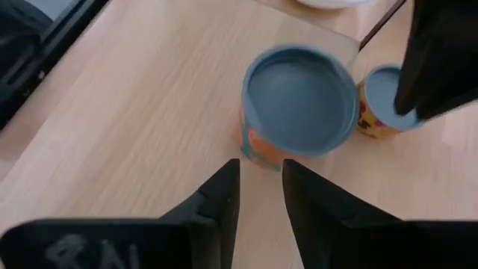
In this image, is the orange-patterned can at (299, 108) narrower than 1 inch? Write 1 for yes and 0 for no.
0
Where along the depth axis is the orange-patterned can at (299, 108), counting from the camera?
The orange-patterned can at (299, 108) sits about 13.2 centimeters away.
